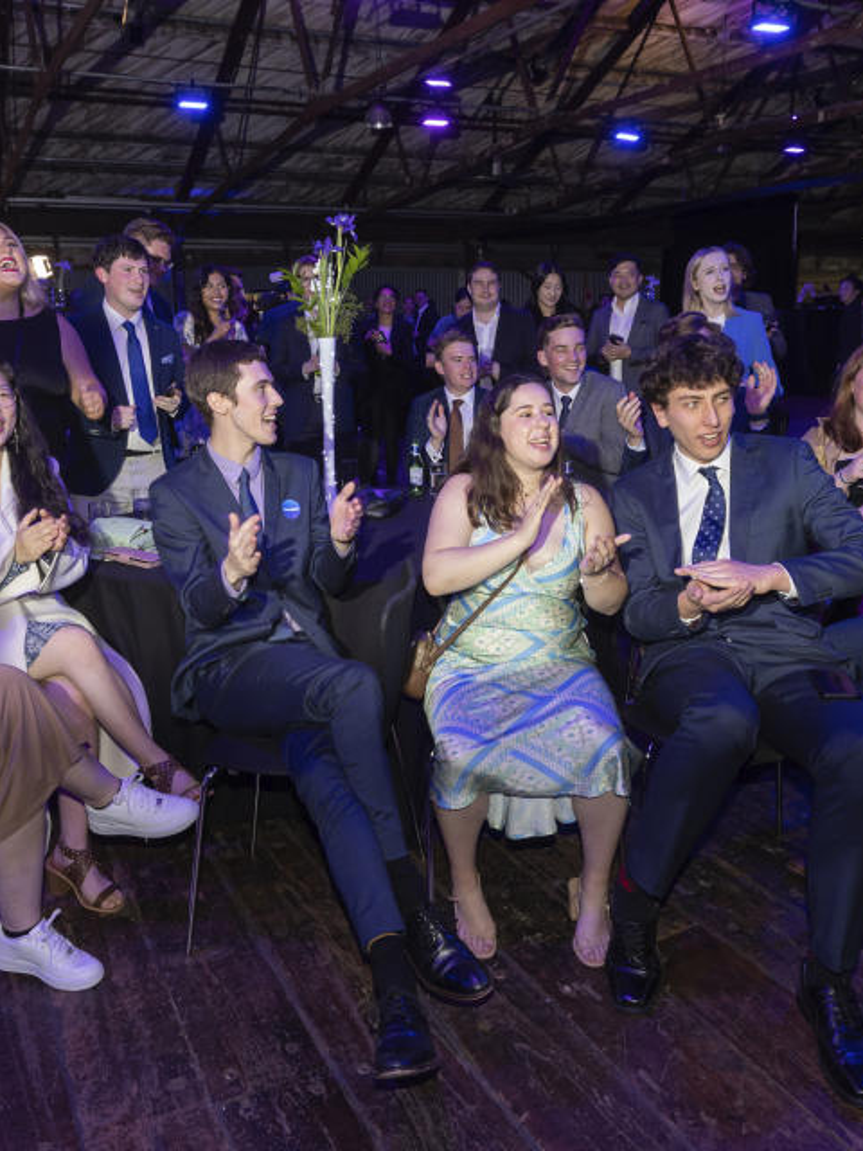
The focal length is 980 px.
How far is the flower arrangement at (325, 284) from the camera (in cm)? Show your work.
Edge pixels: (347, 213), (313, 339)
True span ≈ 34.6 cm
Apparent span = √((347 - 313)² + (339 - 213)²) = 131 px
Depth = focal length · true span / apparent span = 980 · 34.6 / 131 = 258.8 cm
